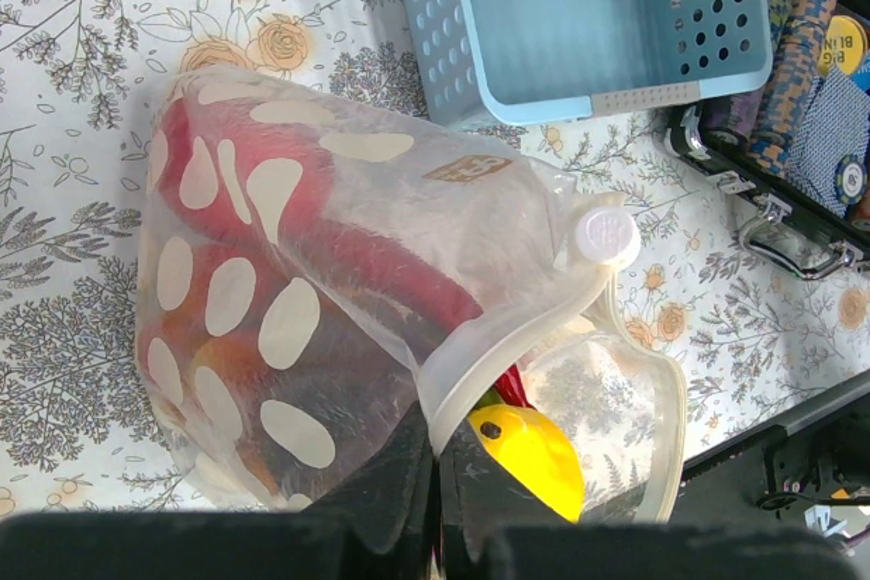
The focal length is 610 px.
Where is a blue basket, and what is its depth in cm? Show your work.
Location: (531, 58)
Endpoints: (418, 61), (770, 61)
Span in the image = 770 − 418 = 352 px
True span ≈ 21.2 cm
Distance from the camera = focal length × true span ÷ span in the image = 610 × 21.2 ÷ 352 = 36.7 cm
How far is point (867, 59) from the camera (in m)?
0.508
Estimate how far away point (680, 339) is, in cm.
47.5
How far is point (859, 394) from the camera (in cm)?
56.4
